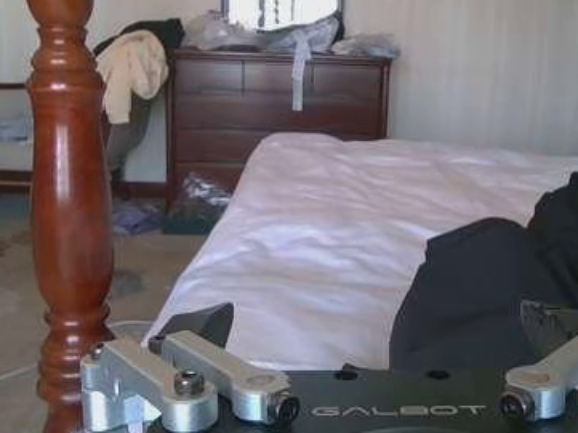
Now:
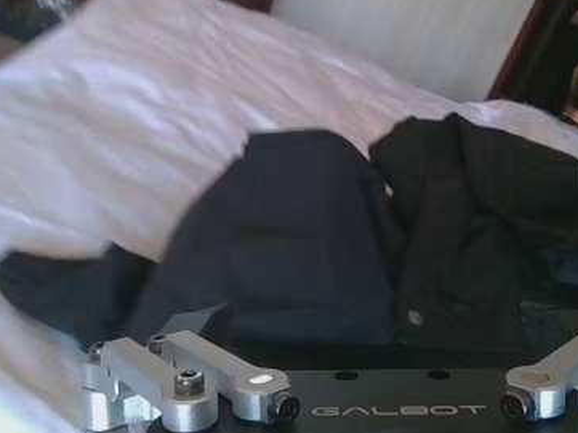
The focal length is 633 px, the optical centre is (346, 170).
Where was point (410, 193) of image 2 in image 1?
[575, 252]
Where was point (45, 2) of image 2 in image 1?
[196, 194]
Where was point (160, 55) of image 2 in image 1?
[316, 204]
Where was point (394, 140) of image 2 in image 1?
[550, 208]
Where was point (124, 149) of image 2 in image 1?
[320, 291]
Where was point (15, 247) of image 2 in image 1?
hidden
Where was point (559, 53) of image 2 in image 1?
out of view
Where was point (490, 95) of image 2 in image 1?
out of view
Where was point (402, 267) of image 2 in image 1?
out of view
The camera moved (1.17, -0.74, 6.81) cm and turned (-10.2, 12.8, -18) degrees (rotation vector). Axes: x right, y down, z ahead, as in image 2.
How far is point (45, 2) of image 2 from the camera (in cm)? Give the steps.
In image 1: (196, 194)
Lens distortion: small
Without the rotation = (196, 194) rotated by (10.2, -12.8, 18) degrees = (52, 3)
Parallax in x = 52 - 45 = 7 px, too small to triangulate
Estimated depth ≈ 296.5 cm
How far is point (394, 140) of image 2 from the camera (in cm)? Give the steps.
In image 1: (550, 208)
Lens distortion: small
Without the rotation = (550, 208) rotated by (10.2, -12.8, 18) degrees = (400, 134)
Parallax in x = 400 - 394 = 6 px, too small to triangulate
Estimated depth ≈ 51.5 cm
